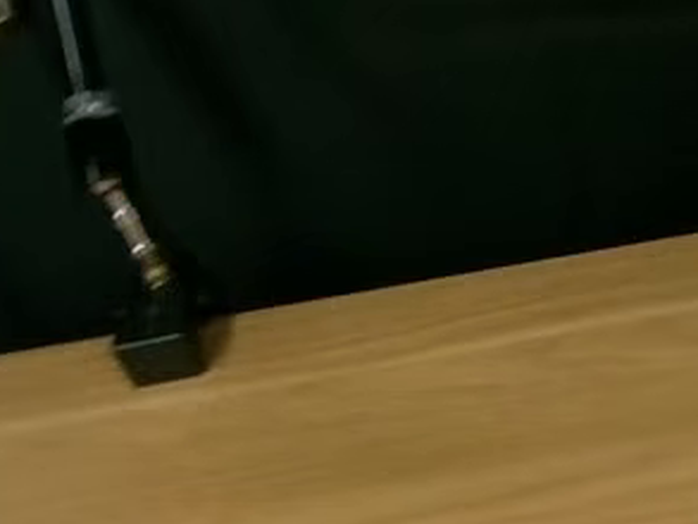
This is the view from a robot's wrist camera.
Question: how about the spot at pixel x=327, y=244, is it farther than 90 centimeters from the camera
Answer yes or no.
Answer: no

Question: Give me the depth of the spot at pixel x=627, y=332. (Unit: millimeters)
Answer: It's about 497 millimeters away.

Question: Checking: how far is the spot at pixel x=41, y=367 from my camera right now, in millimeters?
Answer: The depth is 600 millimeters.

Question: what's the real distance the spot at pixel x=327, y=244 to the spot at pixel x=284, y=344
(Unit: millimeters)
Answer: Somewhere around 158 millimeters.

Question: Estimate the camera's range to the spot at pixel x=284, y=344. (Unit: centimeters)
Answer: Close to 56.1 centimeters.

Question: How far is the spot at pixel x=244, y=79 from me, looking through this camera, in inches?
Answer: Somewhere near 24.7 inches.

